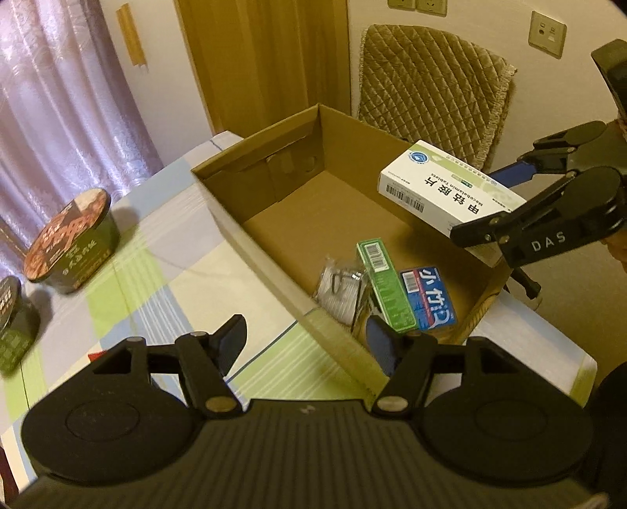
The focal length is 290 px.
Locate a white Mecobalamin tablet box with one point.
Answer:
(451, 188)

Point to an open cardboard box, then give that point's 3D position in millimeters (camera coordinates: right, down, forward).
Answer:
(314,204), at (2, -78, 430)

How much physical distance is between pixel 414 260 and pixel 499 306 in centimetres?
13.4

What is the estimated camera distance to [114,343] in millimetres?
313

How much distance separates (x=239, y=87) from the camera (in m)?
0.658

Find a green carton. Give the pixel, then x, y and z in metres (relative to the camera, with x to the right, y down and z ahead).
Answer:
(386, 286), at (0.073, 0.029, 0.284)

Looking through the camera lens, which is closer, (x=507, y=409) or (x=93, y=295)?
(x=507, y=409)

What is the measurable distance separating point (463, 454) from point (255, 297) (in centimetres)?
33.2

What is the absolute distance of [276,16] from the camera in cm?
59.0

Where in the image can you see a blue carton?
[429,300]

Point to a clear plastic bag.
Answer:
[339,290]

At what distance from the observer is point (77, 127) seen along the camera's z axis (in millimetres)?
905

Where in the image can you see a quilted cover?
(431, 86)

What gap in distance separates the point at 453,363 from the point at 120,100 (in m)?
1.382

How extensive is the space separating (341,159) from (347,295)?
0.212 meters

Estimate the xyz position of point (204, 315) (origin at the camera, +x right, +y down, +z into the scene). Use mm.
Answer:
(-134, 73, 344)

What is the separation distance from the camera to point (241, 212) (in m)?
0.405

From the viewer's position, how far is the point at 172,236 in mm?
424

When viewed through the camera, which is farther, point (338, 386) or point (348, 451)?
point (338, 386)

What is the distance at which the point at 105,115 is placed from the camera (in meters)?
0.921

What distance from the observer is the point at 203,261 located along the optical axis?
15.51 inches

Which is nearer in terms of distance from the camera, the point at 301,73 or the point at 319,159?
the point at 319,159

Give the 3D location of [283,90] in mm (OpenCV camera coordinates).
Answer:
(-91, -517, 801)
